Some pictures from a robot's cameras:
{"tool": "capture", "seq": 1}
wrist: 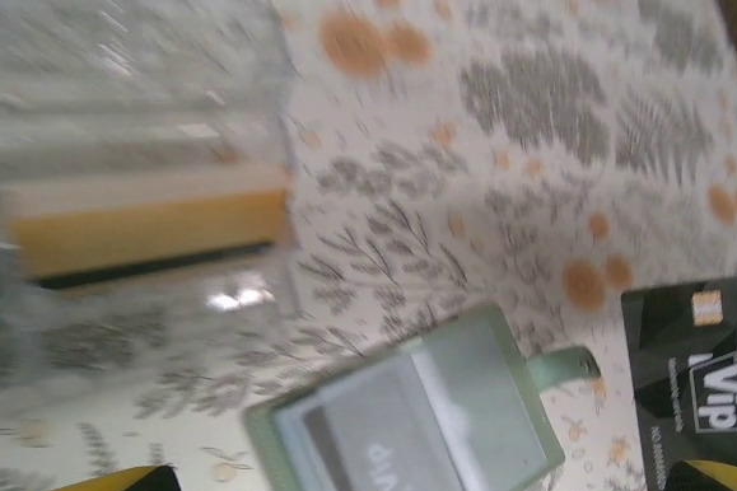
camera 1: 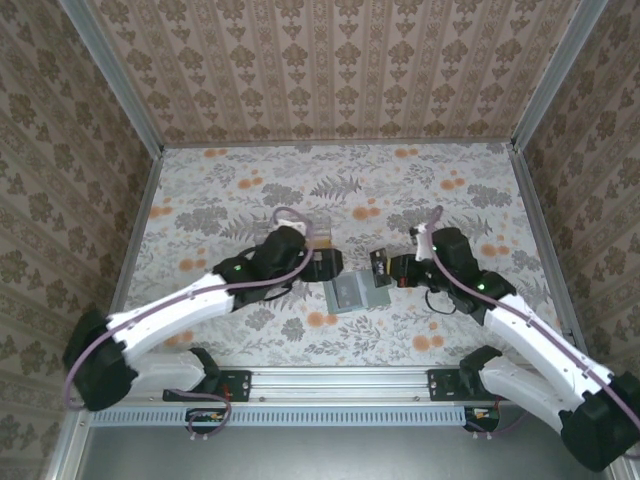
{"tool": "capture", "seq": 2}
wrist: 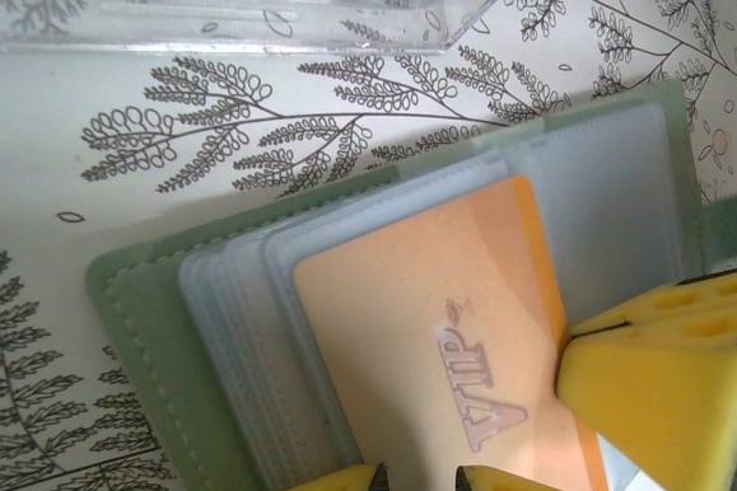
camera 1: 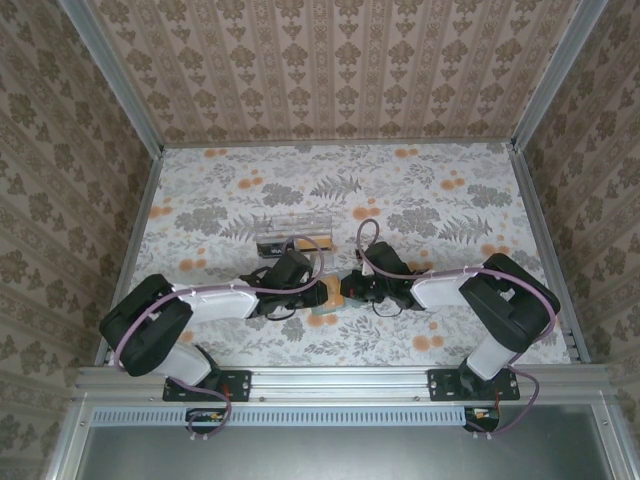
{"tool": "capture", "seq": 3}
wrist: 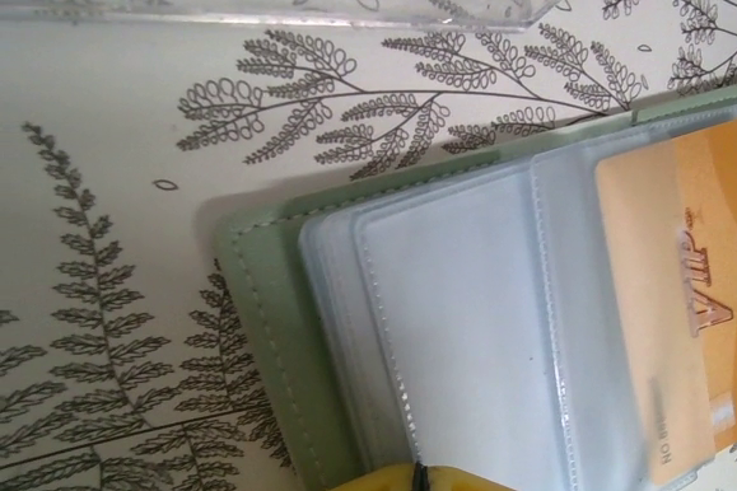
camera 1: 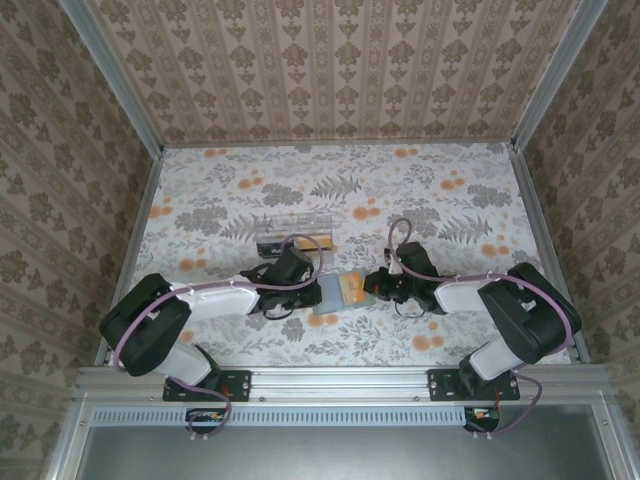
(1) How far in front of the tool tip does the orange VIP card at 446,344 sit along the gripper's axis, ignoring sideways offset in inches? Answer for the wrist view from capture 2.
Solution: About 0.6 inches, forward only.
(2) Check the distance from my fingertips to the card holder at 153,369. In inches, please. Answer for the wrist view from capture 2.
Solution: Close to 2.0 inches.
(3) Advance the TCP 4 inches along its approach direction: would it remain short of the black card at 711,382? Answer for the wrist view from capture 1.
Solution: no
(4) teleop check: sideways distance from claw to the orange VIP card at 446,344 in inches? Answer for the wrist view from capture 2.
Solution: About 0.2 inches right.
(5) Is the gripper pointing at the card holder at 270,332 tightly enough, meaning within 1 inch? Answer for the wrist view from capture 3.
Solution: no
